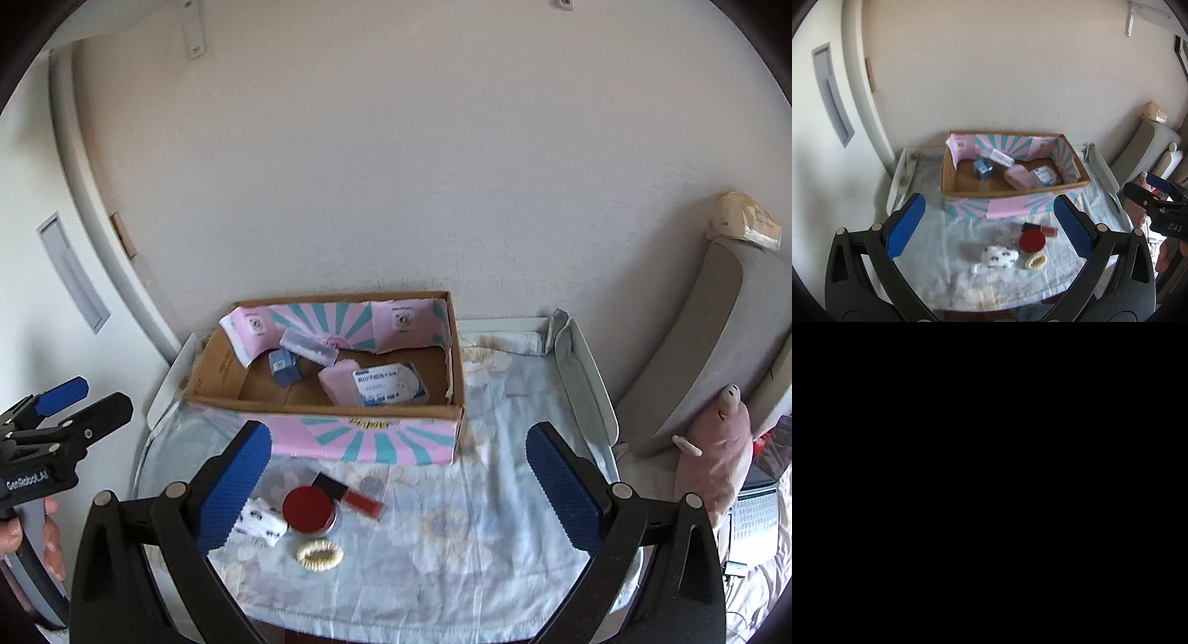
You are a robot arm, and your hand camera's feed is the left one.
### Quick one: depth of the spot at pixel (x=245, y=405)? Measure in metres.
0.296m

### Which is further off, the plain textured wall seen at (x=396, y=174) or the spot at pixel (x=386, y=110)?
the plain textured wall seen at (x=396, y=174)

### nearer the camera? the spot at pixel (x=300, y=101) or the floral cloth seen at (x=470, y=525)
the spot at pixel (x=300, y=101)

